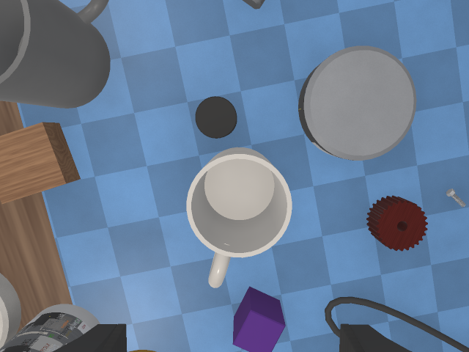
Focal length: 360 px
The cylinder at x=215, y=117 is located 7.4 inches from the end effector's fingertips.
Centering the claw on the block at x=28, y=160 means moving it 6.3 inches left and 1.4 inches up.
Projected onto the approach axis, the distance from the fingertips to the can at x=357, y=103 comes to 6.8 inches.
Comparing the bolt at x=455, y=197 with the mug at x=44, y=60, the fingertips are nearer to the mug.
From the lens, the block at x=258, y=322 is about 10.9 inches away.
The gap between the jaw tips and the gear at x=389, y=218 is about 8.8 inches.
The Euclidean distance from the gripper fingertips to the mug at x=237, y=207 is 8.1 inches.
